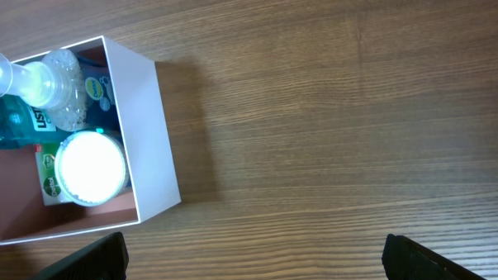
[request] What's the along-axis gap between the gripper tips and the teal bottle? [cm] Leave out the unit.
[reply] 17.3
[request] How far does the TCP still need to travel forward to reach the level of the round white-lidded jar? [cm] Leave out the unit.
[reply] 17.9
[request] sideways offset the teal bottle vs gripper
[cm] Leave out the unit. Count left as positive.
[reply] 23.1
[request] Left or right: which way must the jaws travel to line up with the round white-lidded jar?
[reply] left
